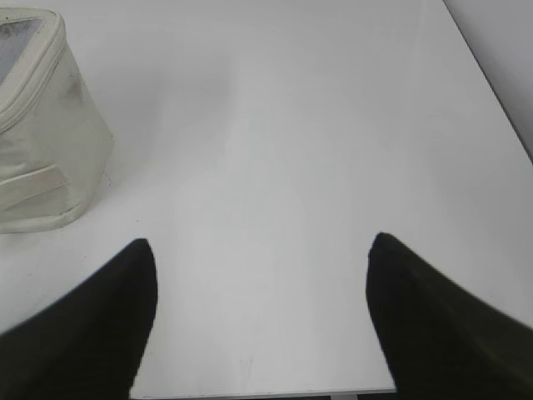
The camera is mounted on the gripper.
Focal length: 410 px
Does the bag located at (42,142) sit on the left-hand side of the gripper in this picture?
Yes
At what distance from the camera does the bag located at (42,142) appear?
It's roughly 30.4 centimeters from the lens.
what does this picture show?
Two dark gripper fingers over a plain white surface, with an off-white fabric bag or bin partly in view at the upper left.
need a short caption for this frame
Gripper over a mostly empty white surface
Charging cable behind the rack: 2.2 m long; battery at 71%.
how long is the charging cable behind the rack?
2.2 m
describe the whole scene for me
A smooth white surface fills most of the view and is largely empty. An off-white, soft-sided container with a dark interior is cut off by the left edge near the top. Two dark, blurry gripper fingers come in from the bottom left and bottom right corners.
